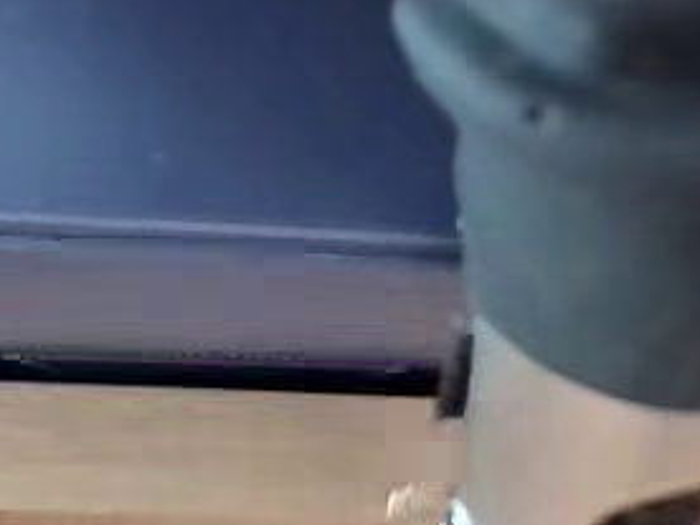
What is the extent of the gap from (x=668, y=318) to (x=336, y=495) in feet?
0.200

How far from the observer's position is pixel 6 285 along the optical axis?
72 mm

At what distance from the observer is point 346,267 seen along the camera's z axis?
0.223 feet

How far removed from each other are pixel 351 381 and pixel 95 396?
3.4 cm

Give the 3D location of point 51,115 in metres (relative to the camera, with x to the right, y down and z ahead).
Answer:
(-0.027, -0.013, 0.068)

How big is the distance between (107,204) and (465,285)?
0.103 ft

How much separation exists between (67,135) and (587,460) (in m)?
0.051

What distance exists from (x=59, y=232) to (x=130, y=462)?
0.151 feet

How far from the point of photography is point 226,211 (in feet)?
0.216

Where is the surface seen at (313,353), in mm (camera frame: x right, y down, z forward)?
(-4, 11, 91)

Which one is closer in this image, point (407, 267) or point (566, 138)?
point (566, 138)

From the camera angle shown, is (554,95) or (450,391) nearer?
(554,95)

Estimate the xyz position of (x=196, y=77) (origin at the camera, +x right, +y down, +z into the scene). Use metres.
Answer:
(-0.014, -0.017, 0.070)

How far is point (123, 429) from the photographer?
0.329ft

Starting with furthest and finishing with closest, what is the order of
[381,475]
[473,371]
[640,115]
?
[381,475] → [473,371] → [640,115]

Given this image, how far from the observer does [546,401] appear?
0.058 m

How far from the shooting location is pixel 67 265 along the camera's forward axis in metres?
0.067

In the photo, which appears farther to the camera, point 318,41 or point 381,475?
point 381,475

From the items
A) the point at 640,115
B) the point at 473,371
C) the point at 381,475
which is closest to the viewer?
the point at 640,115

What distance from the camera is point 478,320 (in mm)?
61

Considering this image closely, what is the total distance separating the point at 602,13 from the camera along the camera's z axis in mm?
40

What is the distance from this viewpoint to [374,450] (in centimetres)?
10.1
